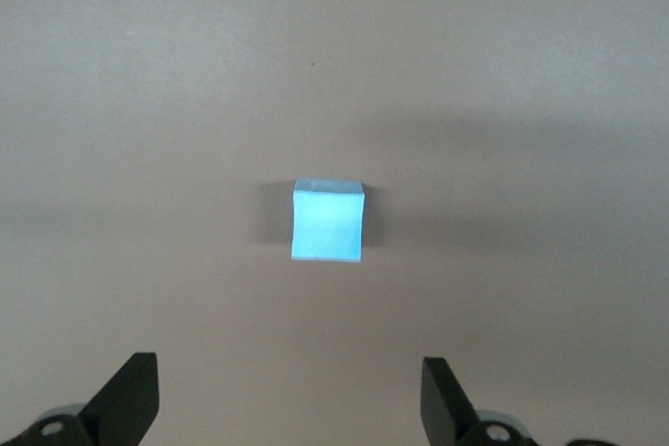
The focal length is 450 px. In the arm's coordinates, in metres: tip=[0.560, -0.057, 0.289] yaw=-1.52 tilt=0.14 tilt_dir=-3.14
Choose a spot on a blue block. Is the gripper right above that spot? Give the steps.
Blue block: at (329, 206)
Where the gripper would land: (307, 225)
Gap right in the picture ≈ 0.019 m
Gap up in the picture ≈ 0.017 m
Picture right, in the arm's axes = (cos(yaw), sin(yaw)) = (cos(-1.52), sin(-1.52)) = (0.051, -0.999)
Picture up, in the arm's axes = (-sin(yaw), cos(yaw)) = (0.999, 0.051)
Move = gap right · picture right + gap up · picture up = 0.019 · (0.051, -0.999) + 0.017 · (0.999, 0.051) = (0.018, -0.018) m
Goal = tip + move = (0.560, -0.057) + (0.018, -0.018) = (0.578, -0.075) m
Distance to move = √(0.018² + (-0.018)²) = 0.025 m
Lined up (within 0.02 m)? 0.025 ≥ 0.02, so no
